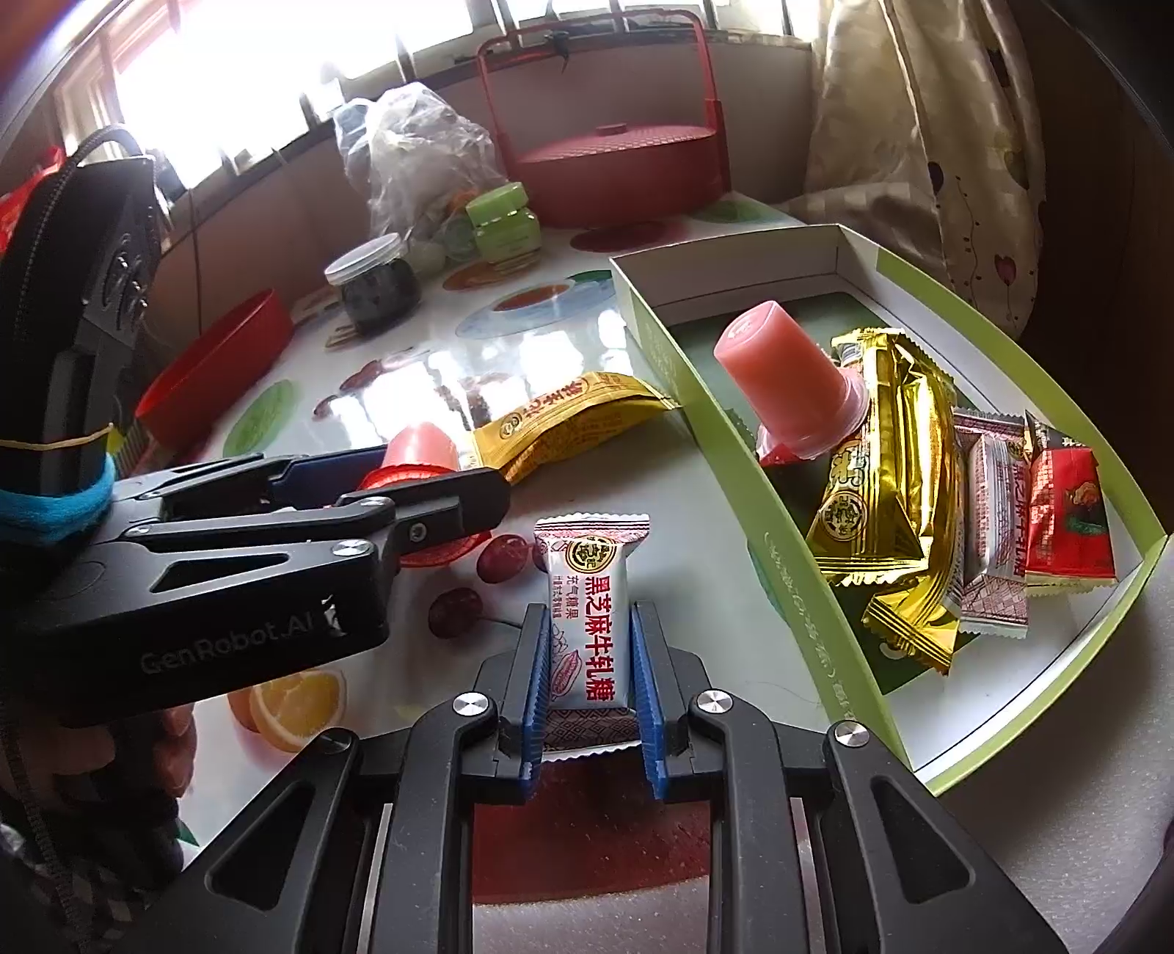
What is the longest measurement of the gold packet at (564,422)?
72 millimeters
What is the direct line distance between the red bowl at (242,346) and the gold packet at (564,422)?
366 millimeters
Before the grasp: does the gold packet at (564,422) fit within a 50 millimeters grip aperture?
yes
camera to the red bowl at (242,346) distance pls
313 millimeters
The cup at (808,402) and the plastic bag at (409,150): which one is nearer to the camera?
the cup
